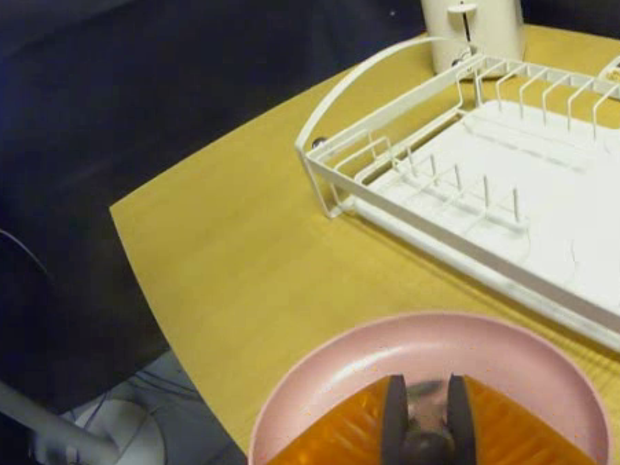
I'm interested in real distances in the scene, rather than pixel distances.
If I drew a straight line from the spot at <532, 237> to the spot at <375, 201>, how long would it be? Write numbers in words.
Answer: Twelve centimetres
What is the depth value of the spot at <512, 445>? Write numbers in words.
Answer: Nine centimetres
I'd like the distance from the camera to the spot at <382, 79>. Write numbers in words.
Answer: Sixty-three centimetres
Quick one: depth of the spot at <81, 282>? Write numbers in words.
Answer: One hundred six centimetres
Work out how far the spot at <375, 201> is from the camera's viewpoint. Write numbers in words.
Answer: Thirty-one centimetres
